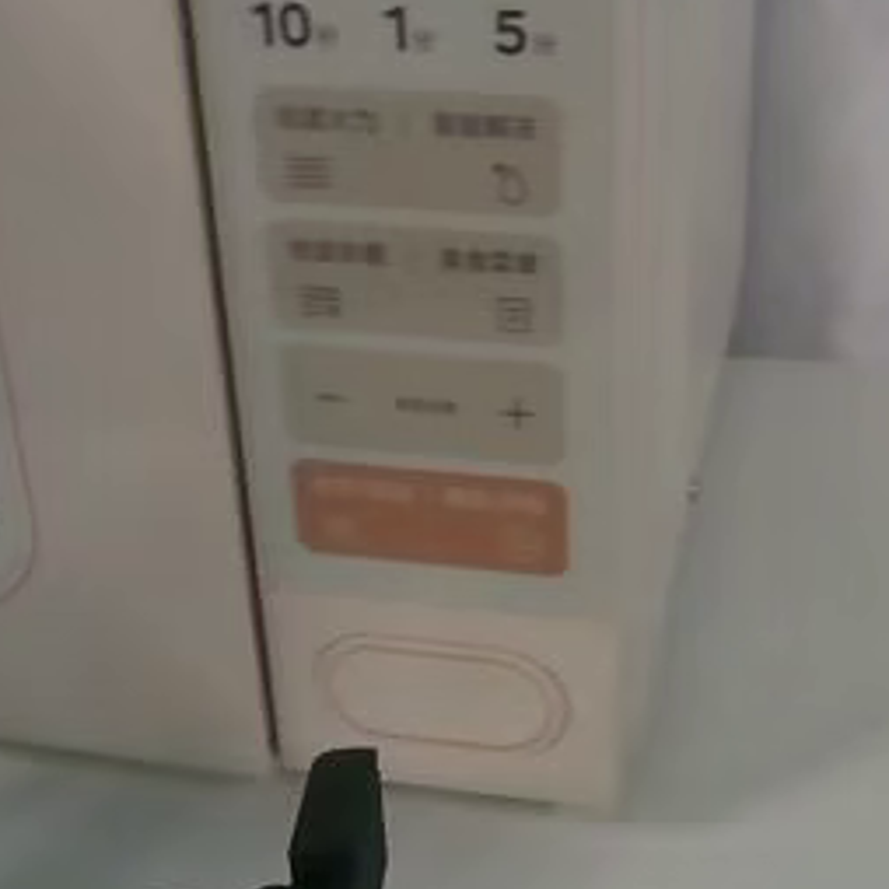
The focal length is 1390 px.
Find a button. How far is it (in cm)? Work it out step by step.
Location: (439, 694)
Endpoints: (327, 681), (567, 709)
Apparent size = √((567 − 327)² + (709 − 681)²) = 242 px
True size ≈ 5.4 cm
Distance from the camera = focal length × true size ÷ apparent size = 1390 × 5.4 ÷ 242 = 31.0 cm
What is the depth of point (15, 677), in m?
0.327
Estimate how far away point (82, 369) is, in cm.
28.6
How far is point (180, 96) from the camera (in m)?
0.257
